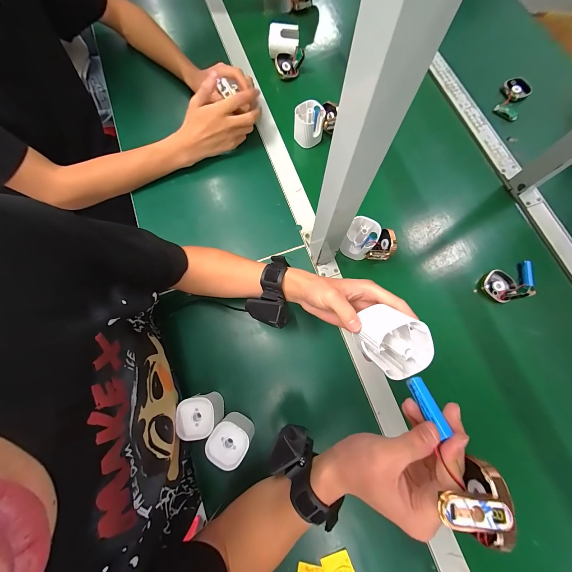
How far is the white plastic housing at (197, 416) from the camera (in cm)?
39.1
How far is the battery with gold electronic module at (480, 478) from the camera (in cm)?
19.8
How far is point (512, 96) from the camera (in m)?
0.572
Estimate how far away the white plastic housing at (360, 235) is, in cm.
46.7
